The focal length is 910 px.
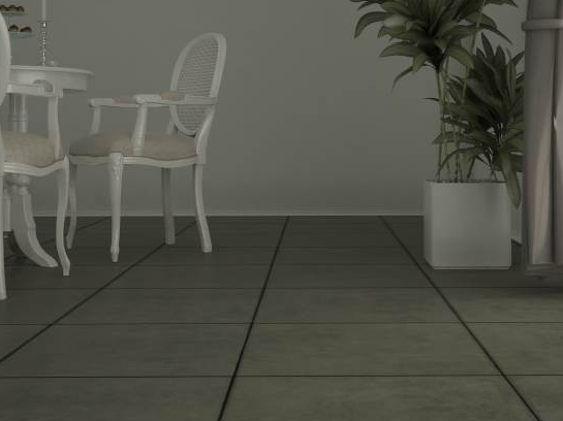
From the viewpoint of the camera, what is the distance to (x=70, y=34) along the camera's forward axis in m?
6.25

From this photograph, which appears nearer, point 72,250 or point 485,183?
point 485,183

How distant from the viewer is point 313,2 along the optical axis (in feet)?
20.2

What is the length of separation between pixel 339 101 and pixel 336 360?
4105mm

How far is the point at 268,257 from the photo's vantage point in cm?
415

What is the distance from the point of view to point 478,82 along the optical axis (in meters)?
3.67

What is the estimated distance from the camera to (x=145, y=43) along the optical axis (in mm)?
6229

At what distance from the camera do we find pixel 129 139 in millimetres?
4058

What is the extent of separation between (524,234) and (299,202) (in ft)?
10.8

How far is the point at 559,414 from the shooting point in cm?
182

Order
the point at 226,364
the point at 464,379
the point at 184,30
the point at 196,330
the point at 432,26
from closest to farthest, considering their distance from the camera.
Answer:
the point at 464,379 < the point at 226,364 < the point at 196,330 < the point at 432,26 < the point at 184,30

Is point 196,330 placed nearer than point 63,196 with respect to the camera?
Yes

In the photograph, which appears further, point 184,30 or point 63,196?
point 184,30

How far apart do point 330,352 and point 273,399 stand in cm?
43

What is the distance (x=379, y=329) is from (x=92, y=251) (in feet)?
7.08

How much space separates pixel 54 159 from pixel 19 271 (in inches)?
22.7

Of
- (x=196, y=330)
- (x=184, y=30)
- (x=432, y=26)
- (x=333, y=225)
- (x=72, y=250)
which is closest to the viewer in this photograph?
(x=196, y=330)

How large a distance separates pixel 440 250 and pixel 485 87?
74 cm

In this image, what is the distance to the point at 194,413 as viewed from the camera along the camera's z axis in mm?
1867

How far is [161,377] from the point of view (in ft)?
7.03

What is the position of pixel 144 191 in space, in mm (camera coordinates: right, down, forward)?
(-938, -135, 6312)

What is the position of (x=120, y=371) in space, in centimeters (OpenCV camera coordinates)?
(-37, 37, 219)

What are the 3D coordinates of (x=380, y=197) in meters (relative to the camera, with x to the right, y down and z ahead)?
(0.68, -0.09, 6.26)
